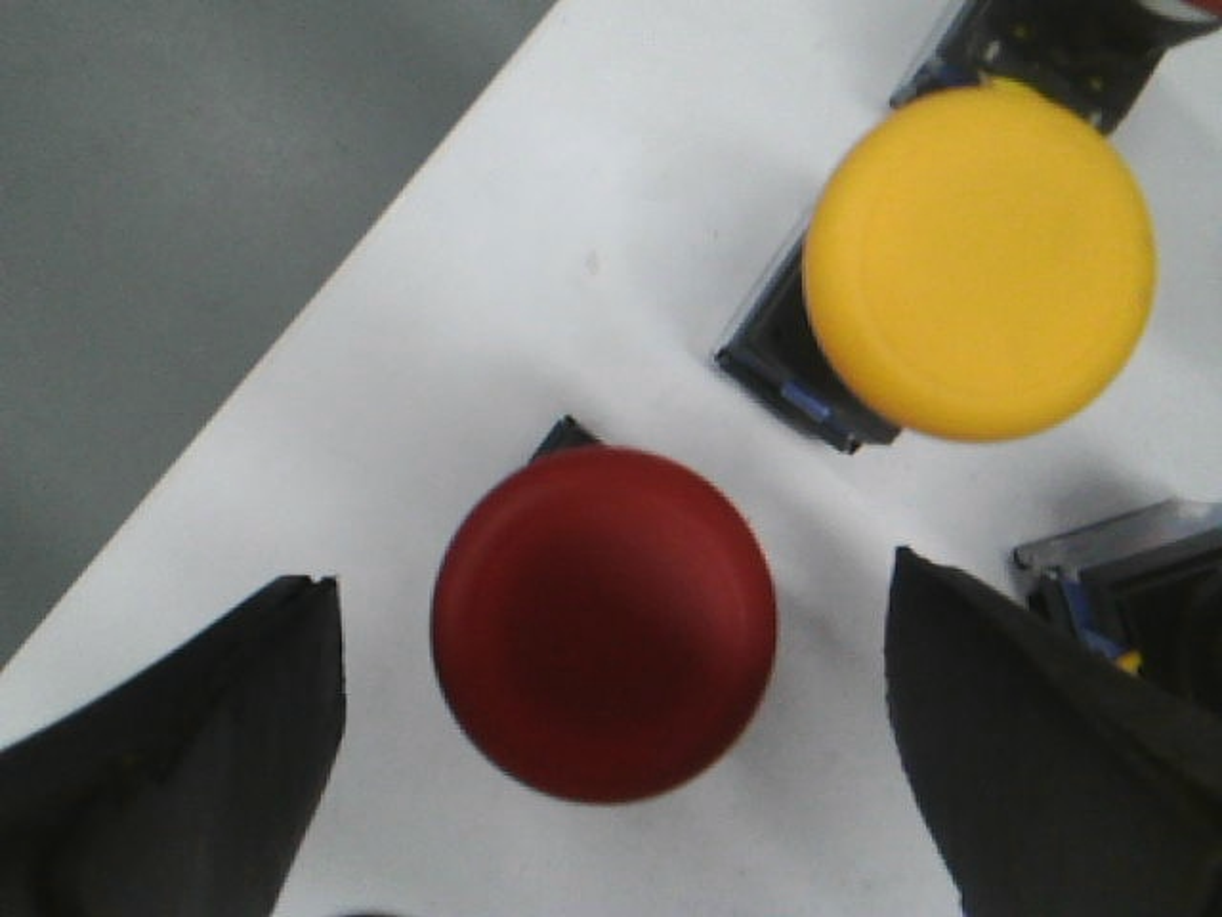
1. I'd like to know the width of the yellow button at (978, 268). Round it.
4 centimetres.
